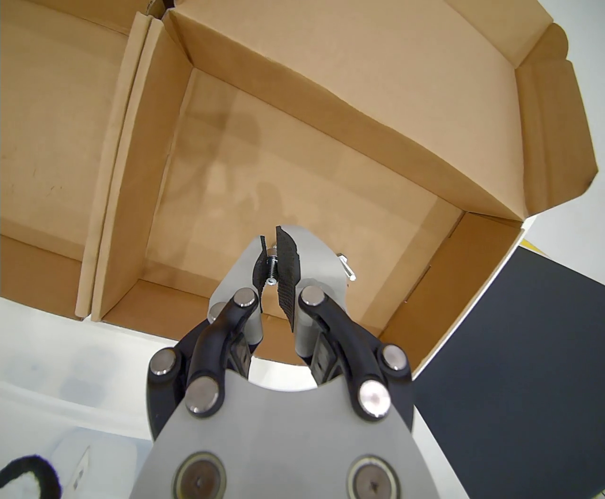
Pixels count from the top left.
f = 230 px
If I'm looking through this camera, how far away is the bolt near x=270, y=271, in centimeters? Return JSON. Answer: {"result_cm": 12.9}
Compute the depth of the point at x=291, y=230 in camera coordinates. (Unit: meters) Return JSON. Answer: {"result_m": 0.119}
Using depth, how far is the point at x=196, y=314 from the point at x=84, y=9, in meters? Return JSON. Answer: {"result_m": 0.259}
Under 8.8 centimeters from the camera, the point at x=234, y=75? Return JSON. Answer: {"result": false}
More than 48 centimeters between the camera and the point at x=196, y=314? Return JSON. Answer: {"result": false}
